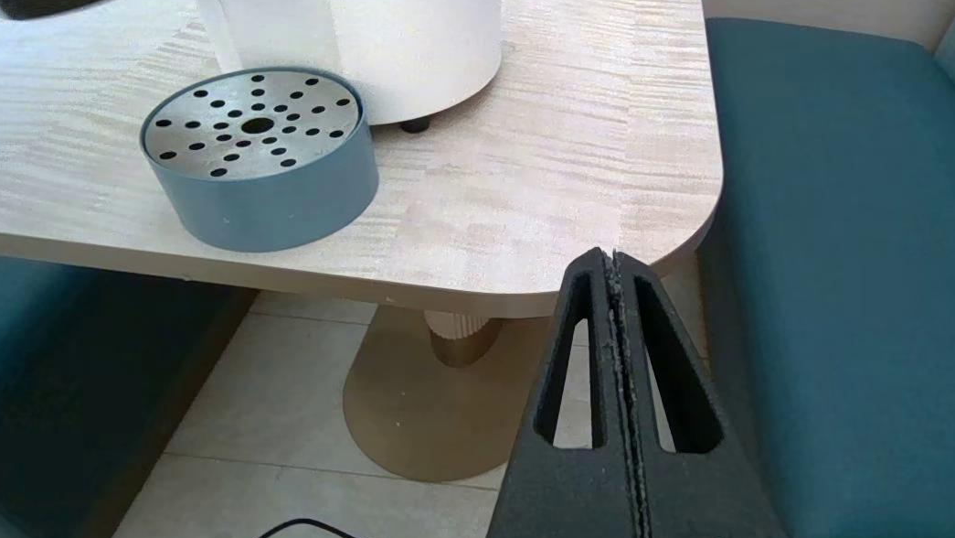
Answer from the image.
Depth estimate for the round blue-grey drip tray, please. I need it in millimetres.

329 mm.

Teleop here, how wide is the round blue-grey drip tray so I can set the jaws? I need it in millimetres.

112 mm.

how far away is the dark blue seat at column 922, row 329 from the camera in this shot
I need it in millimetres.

718 mm.

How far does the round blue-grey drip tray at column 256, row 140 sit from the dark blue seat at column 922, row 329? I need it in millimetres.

745 mm.

